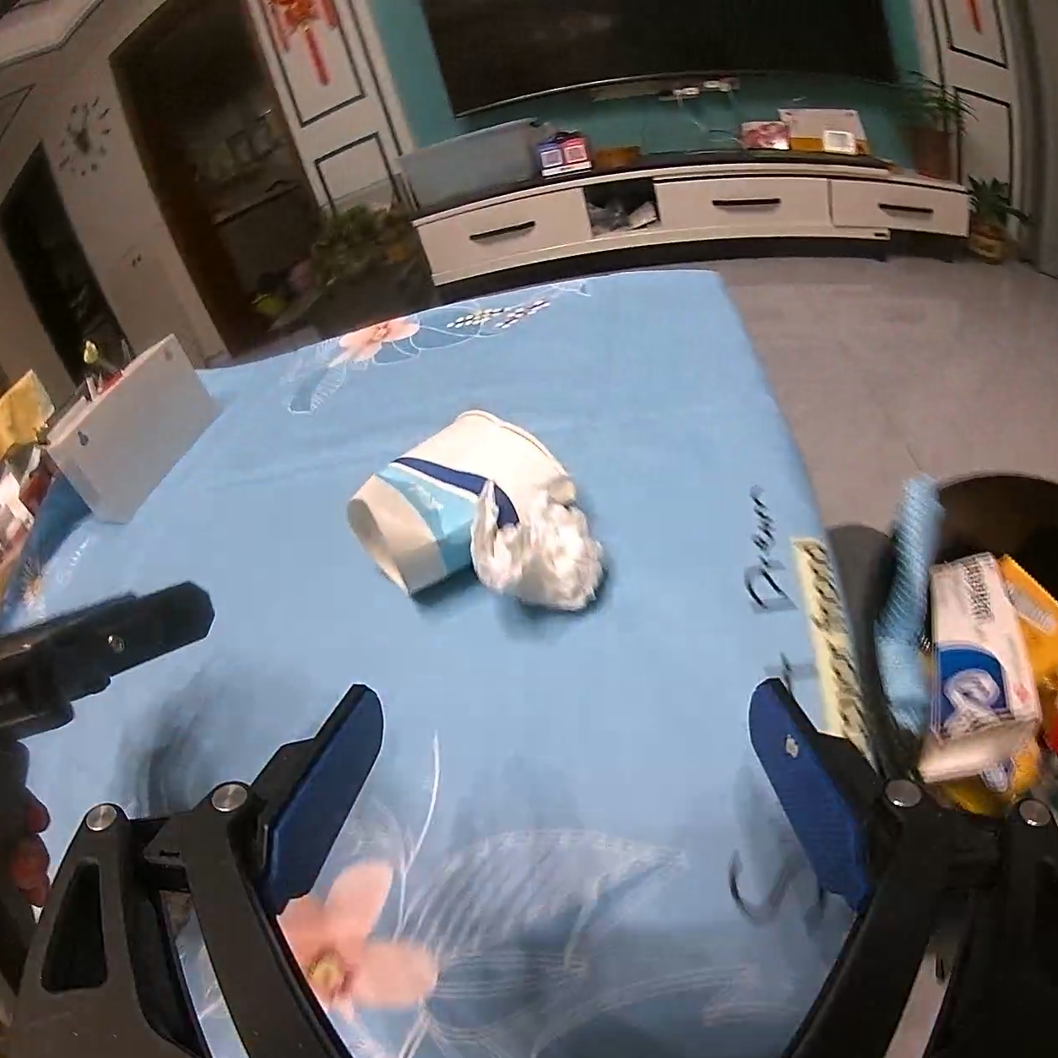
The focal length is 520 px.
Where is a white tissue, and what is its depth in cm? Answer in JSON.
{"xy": [546, 558], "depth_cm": 19.5}
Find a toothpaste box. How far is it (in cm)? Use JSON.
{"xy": [983, 672], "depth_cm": 14.9}
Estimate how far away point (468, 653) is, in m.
0.205
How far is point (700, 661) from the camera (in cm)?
17.9
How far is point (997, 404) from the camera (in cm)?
83.4
